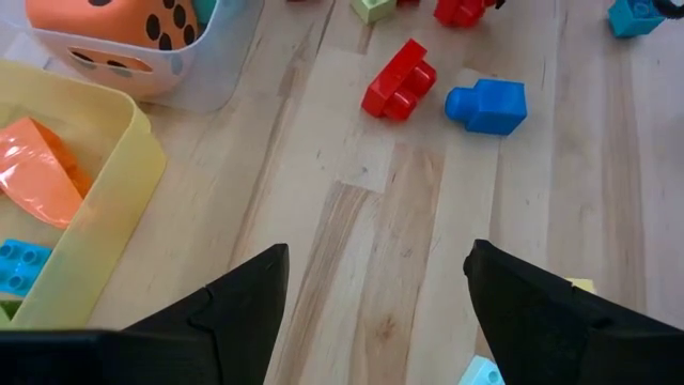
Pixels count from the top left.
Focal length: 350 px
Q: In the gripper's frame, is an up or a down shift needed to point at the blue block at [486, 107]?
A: up
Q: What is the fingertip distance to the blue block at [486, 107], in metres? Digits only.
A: 0.210
